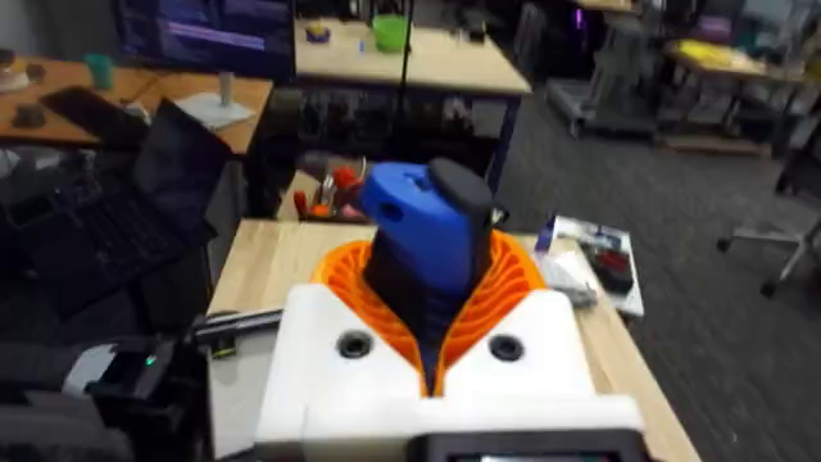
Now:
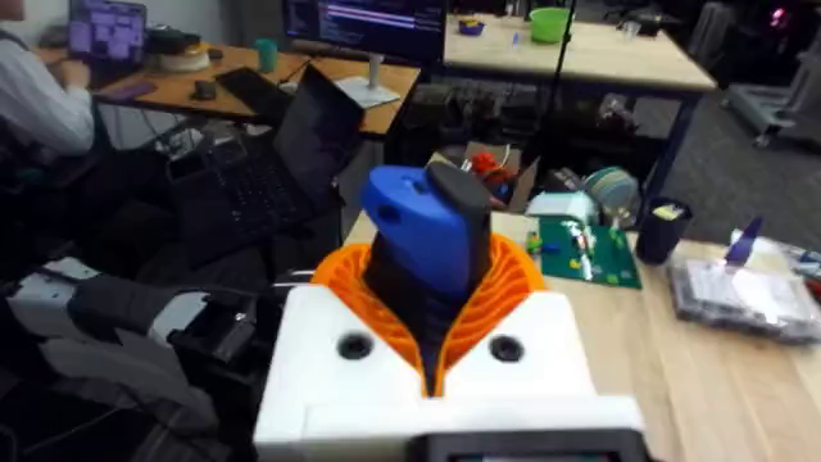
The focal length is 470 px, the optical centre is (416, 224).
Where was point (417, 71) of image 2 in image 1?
[270, 84]
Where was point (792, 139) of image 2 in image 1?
[594, 128]
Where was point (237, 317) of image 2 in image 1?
[148, 361]
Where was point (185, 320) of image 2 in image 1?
[99, 371]
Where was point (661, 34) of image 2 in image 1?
[487, 39]
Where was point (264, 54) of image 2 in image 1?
[98, 71]
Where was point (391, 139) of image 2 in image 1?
[250, 157]
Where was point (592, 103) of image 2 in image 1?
[436, 103]
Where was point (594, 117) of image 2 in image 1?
[440, 118]
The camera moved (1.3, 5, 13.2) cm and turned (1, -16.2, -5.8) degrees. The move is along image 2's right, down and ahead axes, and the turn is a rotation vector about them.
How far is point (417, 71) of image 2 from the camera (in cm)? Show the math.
Match in image 1: (270, 84)
Lens distortion: small
With the camera's turn undone = (270, 84) rotated by (-1, 16.2, 5.8) degrees = (421, 92)
Parallax in y = 92 - 71 = 21 px
Pixels from centre = 92 - 224 = -132 px
Depth = (focal length * move down - pixels from centre * move ahead) / parallax = (470 * 5 - (-132) * 13.2) / 21 = (2350 - (-1742.4)) / 21 = 4092.4 / 21 = 194.9 cm
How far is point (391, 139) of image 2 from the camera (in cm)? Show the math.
Match in image 1: (250, 157)
Lens distortion: small
With the camera's turn undone = (250, 157) rotated by (-1, 16.2, 5.8) degrees = (396, 160)
Parallax in y = 160 - 139 = 21 px
Pixels from centre = 160 - 224 = -64 px
Depth = (focal length * move down - pixels from centre * move ahead) / parallax = (470 * 5 - (-64) * 13.2) / 21 = (2350 - (-844.8)) / 21 = 3194.8 / 21 = 152.1 cm
